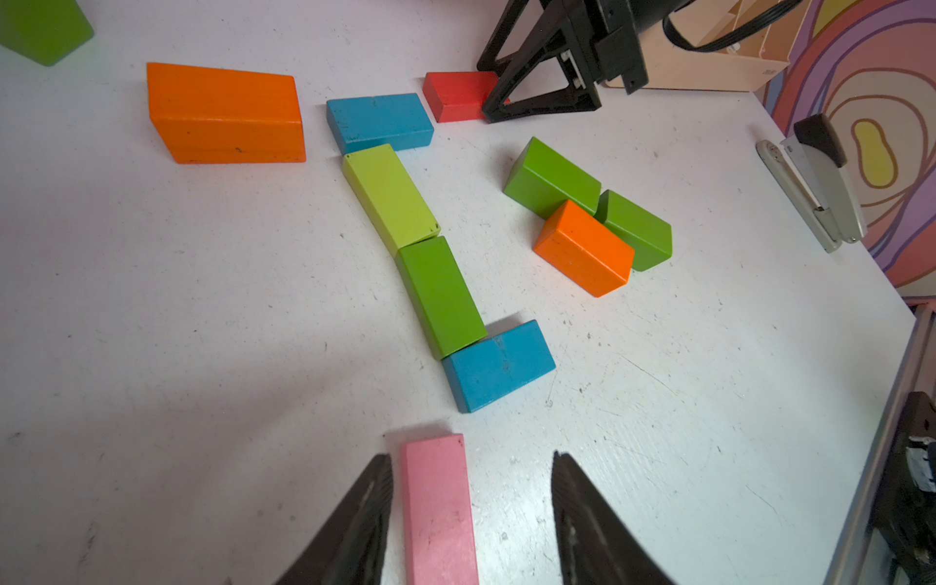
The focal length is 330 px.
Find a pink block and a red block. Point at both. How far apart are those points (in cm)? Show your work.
Pink block: at (437, 498), depth ≈ 14.5 cm
Red block: at (456, 94), depth ≈ 23.2 cm
Gap across the image ≈ 21.5 cm
Depth gap = 23.2 - 14.5 = 8.7 cm
Total distance = √(gap across the image² + depth gap²) = √(21.5² + 8.7²) = 23.2 cm
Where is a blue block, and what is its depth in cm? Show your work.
Position in the image: (498, 364)
Edges: (451, 387), (547, 346)
Apparent size = √((547 - 451)² + (387 - 346)²) = 104 px
Physical size ≈ 6.0 cm
Depth = focal length · physical size / apparent size = 330 · 6.0 / 104 = 19.0 cm
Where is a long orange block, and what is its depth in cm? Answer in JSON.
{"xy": [225, 116], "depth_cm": 15.0}
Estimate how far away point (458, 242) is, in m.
0.210
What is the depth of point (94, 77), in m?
0.163
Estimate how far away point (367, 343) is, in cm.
16.9
